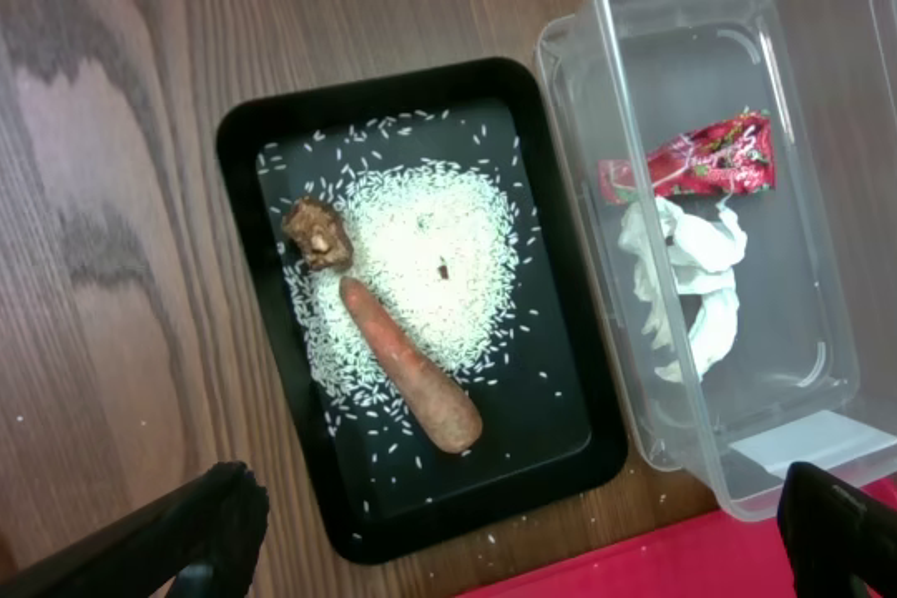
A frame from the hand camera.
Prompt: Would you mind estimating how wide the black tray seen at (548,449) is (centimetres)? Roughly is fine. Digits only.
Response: 20

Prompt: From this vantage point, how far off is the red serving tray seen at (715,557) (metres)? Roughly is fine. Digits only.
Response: 0.40

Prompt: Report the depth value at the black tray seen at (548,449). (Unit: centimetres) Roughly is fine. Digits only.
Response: 37

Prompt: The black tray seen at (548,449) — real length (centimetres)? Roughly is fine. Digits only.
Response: 28

